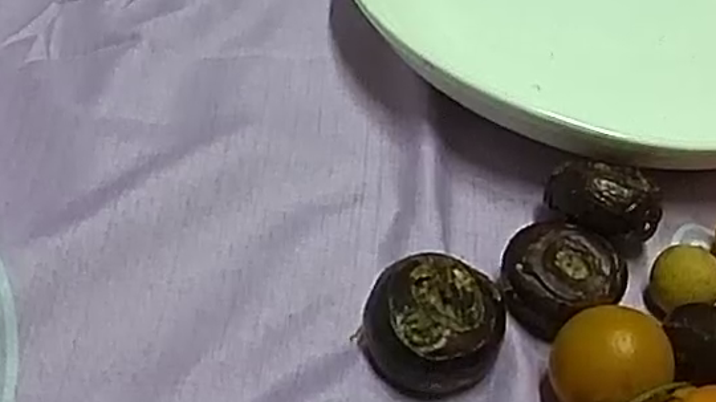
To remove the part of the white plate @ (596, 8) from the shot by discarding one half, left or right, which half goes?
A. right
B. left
A. right
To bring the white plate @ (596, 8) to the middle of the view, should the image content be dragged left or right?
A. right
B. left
B. left
